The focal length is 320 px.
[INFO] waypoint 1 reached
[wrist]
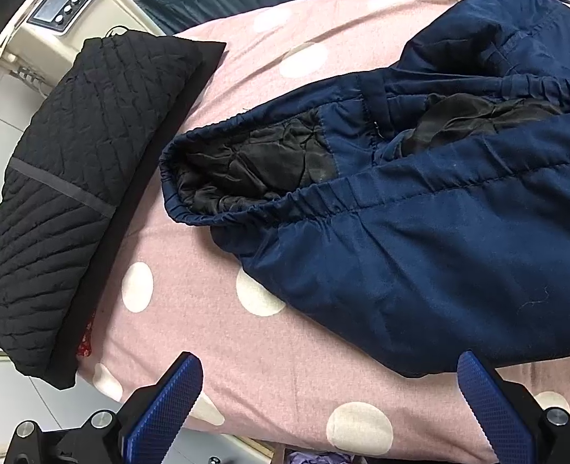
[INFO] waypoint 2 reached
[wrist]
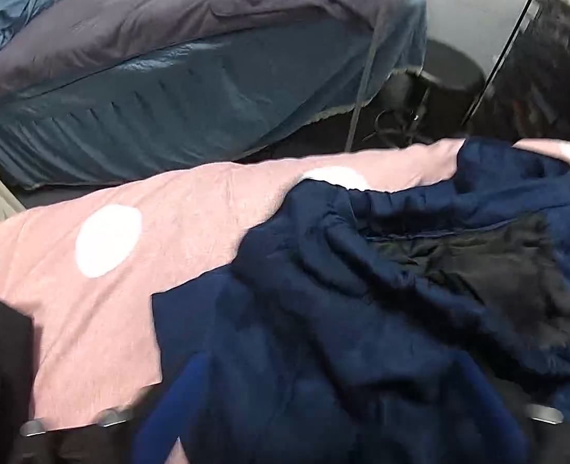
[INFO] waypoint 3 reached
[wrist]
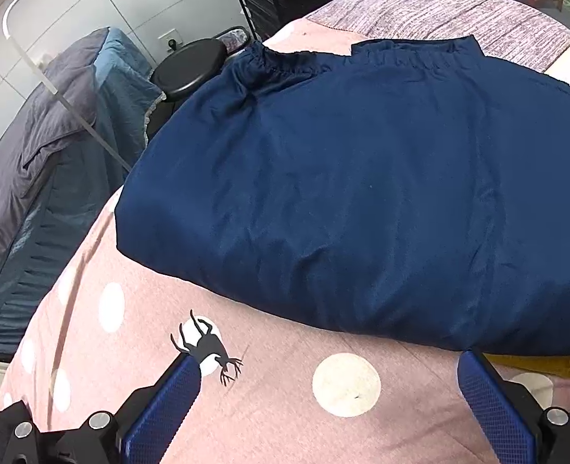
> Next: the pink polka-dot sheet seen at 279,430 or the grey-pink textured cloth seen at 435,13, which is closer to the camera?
The pink polka-dot sheet is in front.
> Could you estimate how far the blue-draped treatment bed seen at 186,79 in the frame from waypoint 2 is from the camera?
Depth: 69.4 cm.
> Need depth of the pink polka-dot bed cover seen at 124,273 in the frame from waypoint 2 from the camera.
Somewhere near 23.6 cm.
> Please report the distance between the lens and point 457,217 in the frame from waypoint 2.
About 19.0 cm from the camera.
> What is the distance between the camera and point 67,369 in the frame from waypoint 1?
36.7 cm.
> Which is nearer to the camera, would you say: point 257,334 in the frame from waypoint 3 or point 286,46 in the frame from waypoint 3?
Point 257,334 in the frame from waypoint 3, by the look of it.
